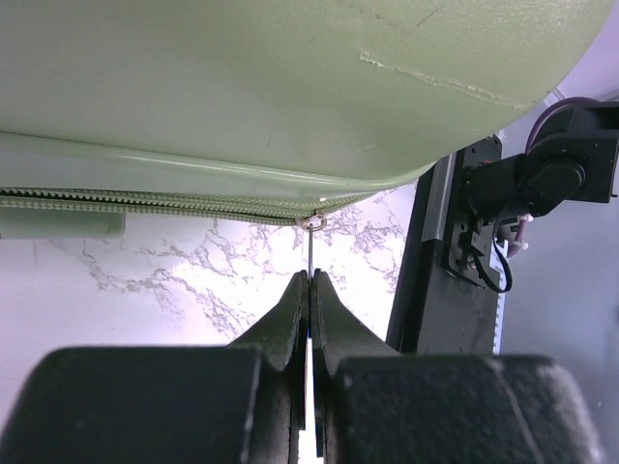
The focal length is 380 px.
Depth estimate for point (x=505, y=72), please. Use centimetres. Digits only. 9.8
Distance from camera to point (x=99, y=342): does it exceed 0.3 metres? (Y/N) N.
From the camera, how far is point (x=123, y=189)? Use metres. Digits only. 0.117
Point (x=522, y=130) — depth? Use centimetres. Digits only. 53.7
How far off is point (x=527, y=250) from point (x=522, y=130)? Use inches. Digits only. 6.9
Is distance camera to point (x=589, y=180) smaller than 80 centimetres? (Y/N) Y.
